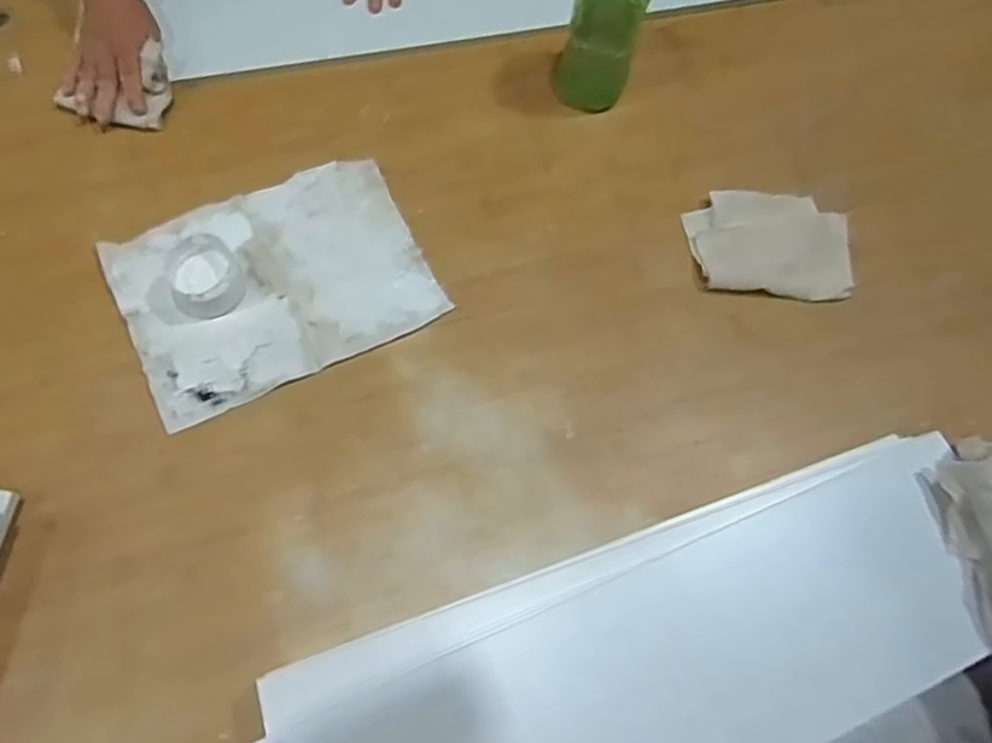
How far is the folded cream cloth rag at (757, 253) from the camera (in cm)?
69.5
